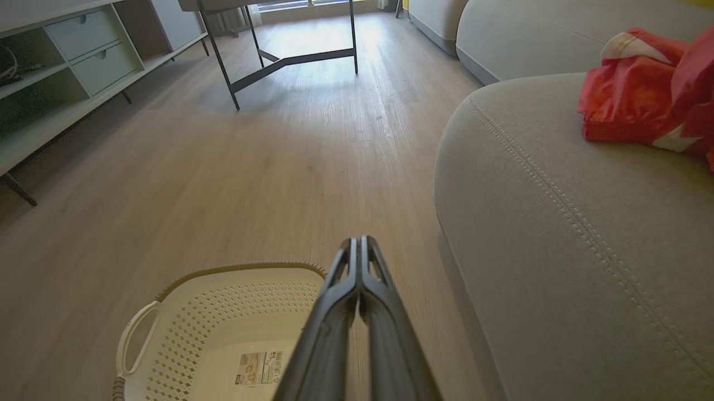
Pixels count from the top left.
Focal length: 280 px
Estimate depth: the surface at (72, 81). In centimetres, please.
About 112.2 cm from the camera.

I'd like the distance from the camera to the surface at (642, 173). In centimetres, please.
It's about 22.1 cm away.

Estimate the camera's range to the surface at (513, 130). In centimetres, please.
I'd say 33.1 cm.

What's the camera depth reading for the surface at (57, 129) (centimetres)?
About 102.9 cm.

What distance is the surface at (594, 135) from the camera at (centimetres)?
I'd estimate 26.4 cm.

